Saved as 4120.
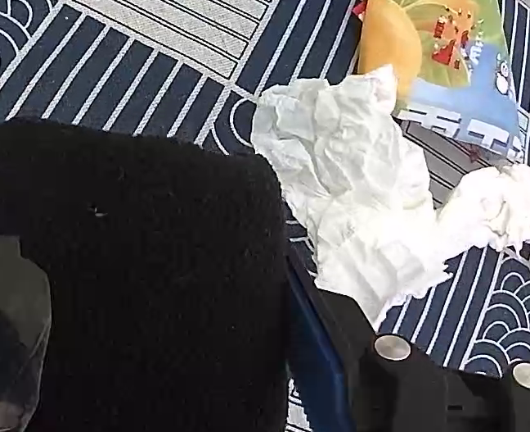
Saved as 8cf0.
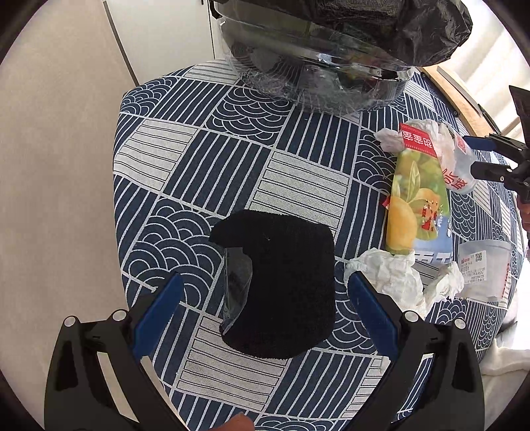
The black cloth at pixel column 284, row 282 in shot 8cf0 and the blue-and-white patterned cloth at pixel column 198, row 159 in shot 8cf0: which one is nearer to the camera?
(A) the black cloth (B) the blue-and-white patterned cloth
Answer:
A
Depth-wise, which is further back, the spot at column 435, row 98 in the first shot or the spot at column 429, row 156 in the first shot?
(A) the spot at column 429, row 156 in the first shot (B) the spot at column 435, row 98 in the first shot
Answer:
A
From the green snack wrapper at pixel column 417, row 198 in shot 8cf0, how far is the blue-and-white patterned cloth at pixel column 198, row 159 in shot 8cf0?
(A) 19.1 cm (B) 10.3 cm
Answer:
A
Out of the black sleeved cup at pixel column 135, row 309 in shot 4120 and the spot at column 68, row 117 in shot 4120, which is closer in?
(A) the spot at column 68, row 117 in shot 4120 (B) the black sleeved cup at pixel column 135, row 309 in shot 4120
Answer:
B
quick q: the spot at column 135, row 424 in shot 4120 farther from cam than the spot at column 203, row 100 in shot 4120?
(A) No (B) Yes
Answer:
A
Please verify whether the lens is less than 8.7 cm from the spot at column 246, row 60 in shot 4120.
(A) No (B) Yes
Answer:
A
